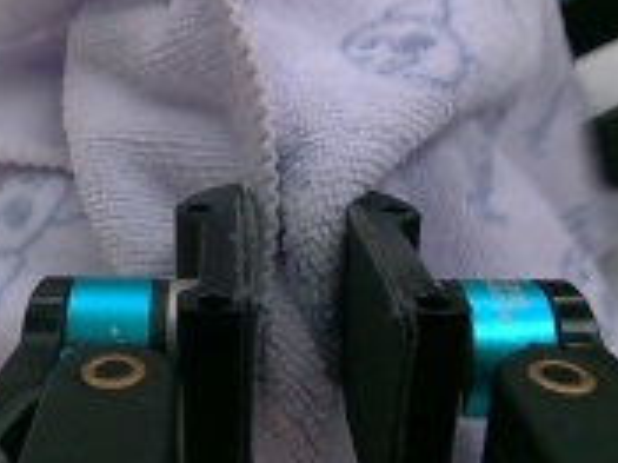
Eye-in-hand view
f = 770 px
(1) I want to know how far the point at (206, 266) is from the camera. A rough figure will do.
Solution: 8 cm
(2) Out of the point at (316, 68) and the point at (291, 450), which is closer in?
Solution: the point at (291, 450)
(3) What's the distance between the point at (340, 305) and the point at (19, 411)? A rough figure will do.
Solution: 5 cm
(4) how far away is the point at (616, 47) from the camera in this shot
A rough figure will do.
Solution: 32 cm
